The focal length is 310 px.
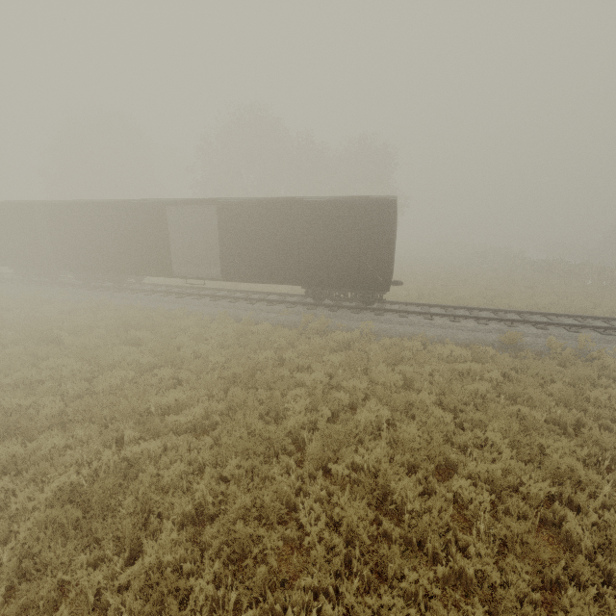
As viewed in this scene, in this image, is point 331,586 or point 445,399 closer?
point 331,586

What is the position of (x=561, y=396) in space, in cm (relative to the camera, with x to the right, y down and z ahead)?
(639, 222, 776)

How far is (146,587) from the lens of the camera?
3574 millimetres

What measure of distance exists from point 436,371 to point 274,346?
17.3ft

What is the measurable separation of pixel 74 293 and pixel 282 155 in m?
25.4

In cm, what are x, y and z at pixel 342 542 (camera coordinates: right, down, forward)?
(45, 312, 410)

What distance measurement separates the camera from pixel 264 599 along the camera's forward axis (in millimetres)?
3691

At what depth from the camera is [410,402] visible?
782 centimetres

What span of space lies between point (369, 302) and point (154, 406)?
974 cm

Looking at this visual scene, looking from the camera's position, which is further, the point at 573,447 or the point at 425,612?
the point at 573,447

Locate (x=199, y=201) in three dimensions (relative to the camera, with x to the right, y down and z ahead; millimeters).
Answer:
(-4949, -4861, 14078)

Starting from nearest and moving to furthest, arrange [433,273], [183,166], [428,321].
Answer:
[428,321] < [433,273] < [183,166]

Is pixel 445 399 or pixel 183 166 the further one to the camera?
pixel 183 166

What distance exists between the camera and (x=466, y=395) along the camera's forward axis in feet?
26.0

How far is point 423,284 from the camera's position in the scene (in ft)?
71.9

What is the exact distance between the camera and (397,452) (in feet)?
19.3

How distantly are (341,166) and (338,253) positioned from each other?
2540 centimetres

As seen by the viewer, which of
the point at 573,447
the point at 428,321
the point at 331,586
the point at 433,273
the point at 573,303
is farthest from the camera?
the point at 433,273

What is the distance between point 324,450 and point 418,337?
22.0ft

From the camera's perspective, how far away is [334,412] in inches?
291

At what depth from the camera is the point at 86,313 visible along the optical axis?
46.4ft
